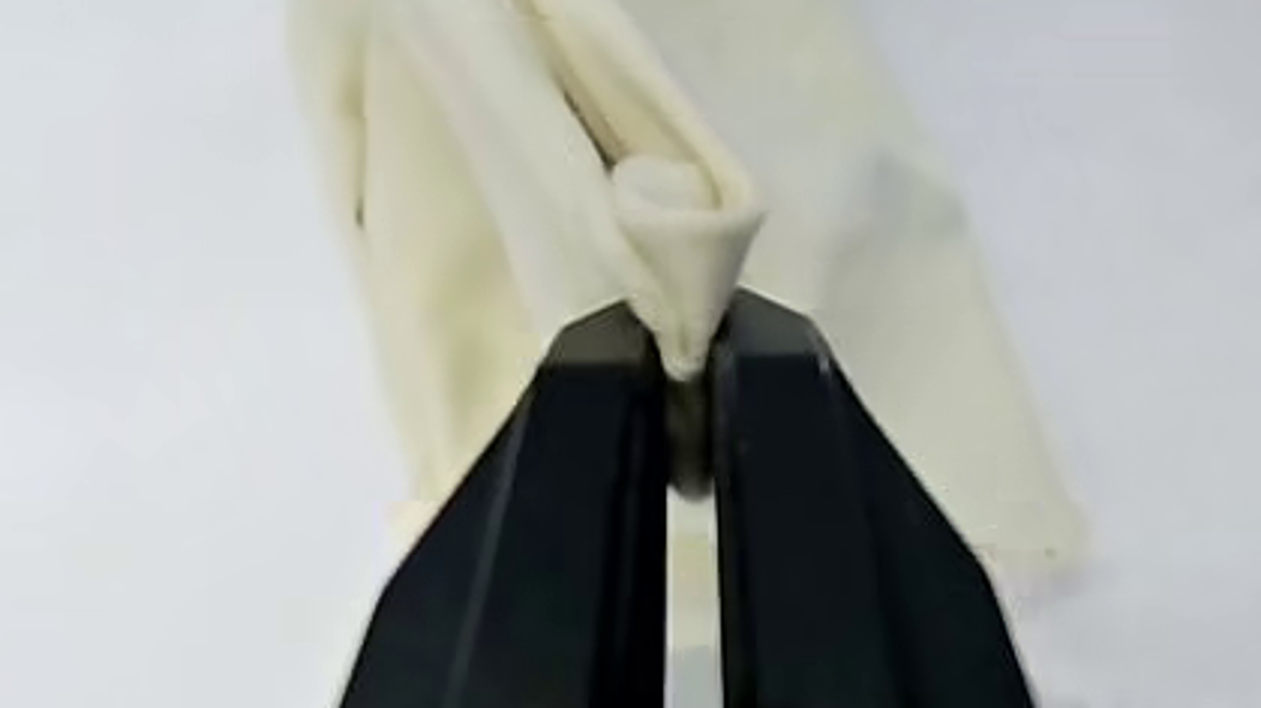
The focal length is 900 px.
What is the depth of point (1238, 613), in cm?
18.0
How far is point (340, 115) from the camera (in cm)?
24.9
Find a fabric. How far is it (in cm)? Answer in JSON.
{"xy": [532, 4], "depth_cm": 11.4}
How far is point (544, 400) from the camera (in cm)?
7.3
